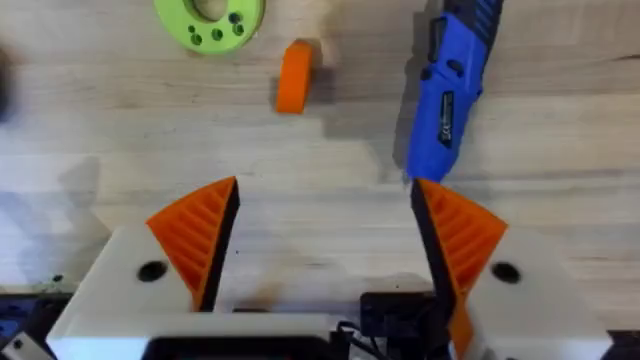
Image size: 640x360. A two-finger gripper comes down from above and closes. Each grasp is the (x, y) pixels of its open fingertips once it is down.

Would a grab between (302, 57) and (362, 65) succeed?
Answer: No

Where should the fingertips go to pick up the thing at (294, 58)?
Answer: [[268, 75], [321, 81]]

